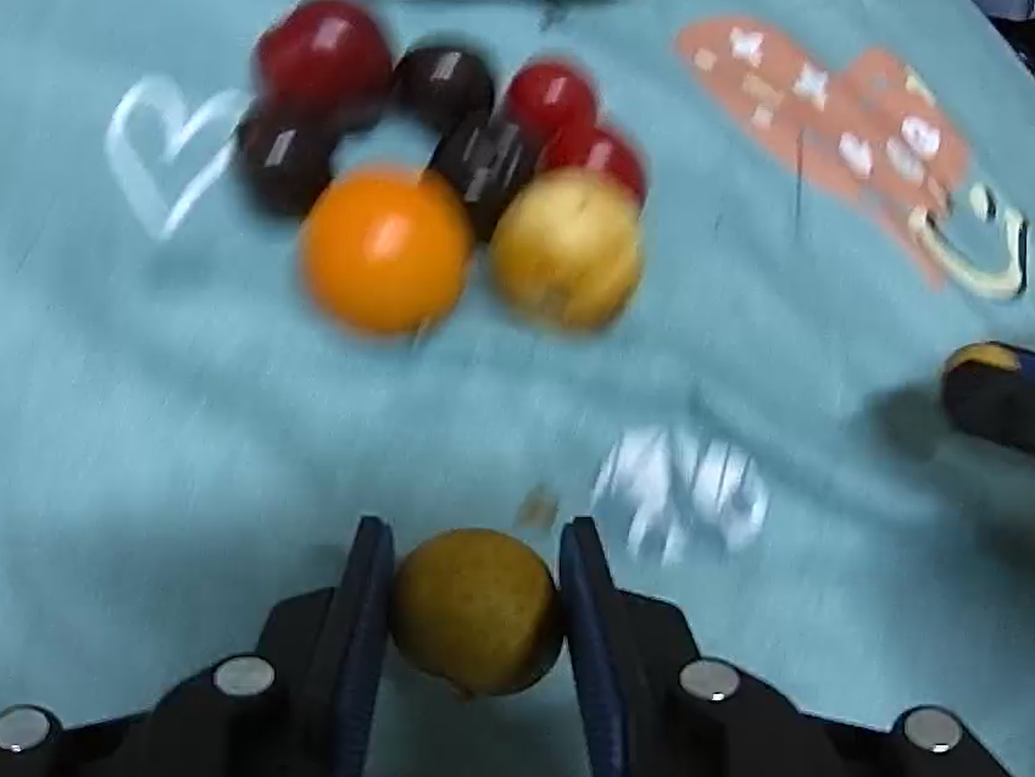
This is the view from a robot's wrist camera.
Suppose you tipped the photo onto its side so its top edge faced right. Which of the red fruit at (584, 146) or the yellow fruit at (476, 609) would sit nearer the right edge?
The red fruit.
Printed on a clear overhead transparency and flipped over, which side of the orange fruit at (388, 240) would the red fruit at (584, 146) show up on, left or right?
Left.
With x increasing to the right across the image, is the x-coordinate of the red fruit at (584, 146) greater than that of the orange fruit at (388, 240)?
Yes.
